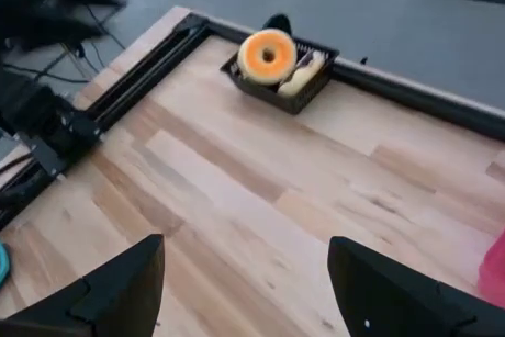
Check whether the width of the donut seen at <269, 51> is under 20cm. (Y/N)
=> Y.
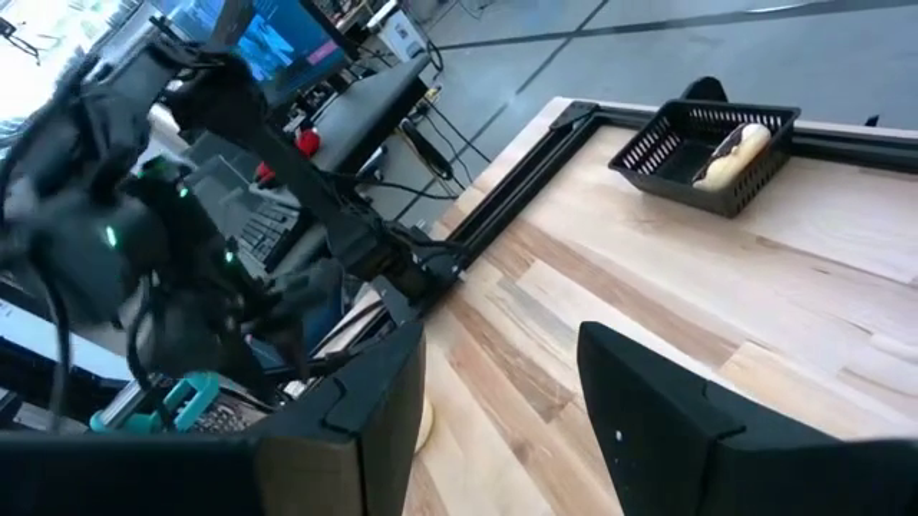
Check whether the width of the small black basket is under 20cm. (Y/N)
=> Y.
